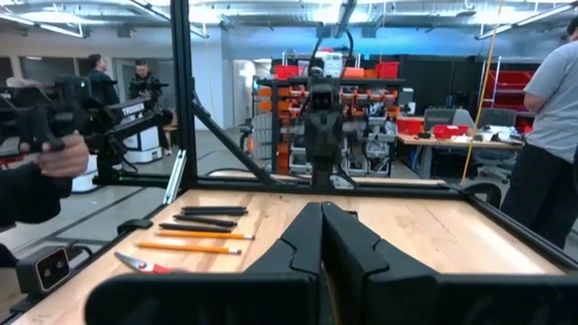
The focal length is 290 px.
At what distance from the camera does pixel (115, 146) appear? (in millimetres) 771 mm
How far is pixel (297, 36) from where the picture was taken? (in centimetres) 463.0 cm
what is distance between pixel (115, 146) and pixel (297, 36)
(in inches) 171.8 in
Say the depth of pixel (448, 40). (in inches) 167.4 in
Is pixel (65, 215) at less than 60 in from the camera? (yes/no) no
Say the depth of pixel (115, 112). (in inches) 30.8 in
